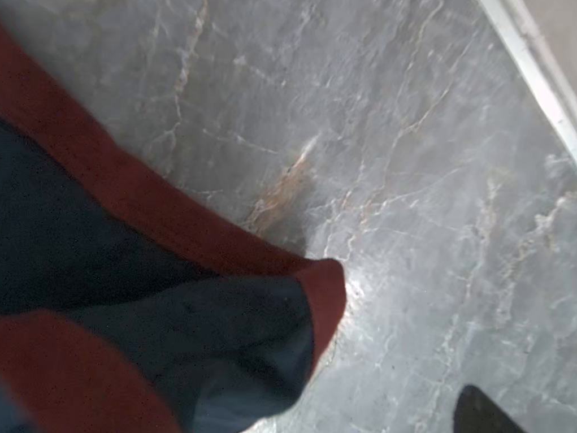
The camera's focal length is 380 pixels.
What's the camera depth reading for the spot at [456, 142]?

0.151 metres

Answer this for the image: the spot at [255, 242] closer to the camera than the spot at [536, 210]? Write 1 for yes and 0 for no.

1

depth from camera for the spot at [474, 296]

0.168 metres

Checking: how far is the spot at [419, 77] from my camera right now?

0.141 metres

